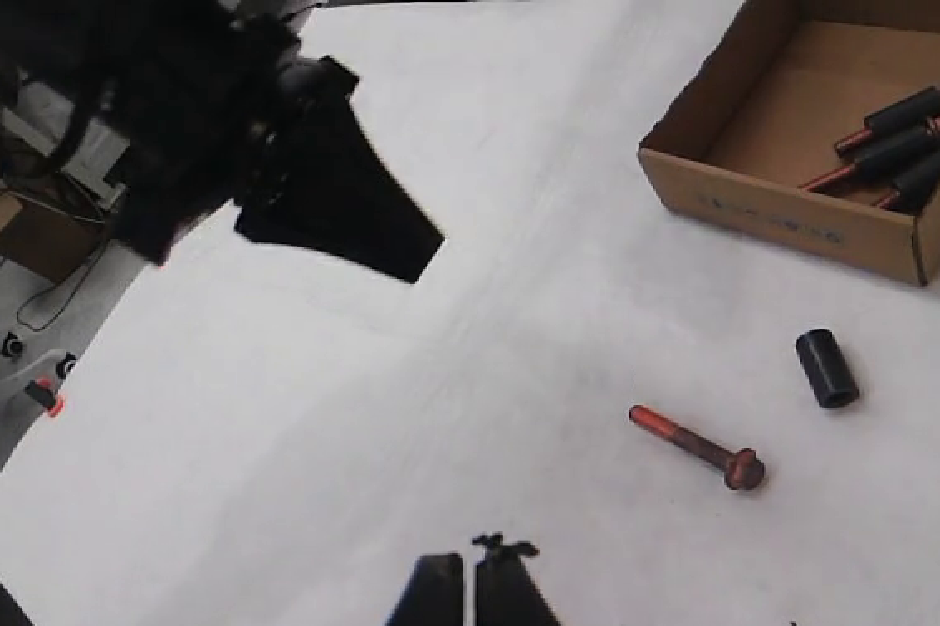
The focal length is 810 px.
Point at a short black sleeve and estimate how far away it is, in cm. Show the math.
Pixel: (827, 369)
Edges: (807, 331), (845, 407)
Size in pixels = sqrt((845 - 807)^2 + (407 - 331)^2) = 85 px
True size ≈ 3.9 cm
Distance = focal length * true size / size in pixels = 810 * 3.9 / 85 = 37.2 cm
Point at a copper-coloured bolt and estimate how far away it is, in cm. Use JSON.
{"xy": [698, 449], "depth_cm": 39.5}
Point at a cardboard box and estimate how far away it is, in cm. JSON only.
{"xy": [783, 208], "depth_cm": 40.4}
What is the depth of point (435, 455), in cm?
49.0
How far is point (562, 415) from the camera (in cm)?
45.7
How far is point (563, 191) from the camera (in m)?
0.534
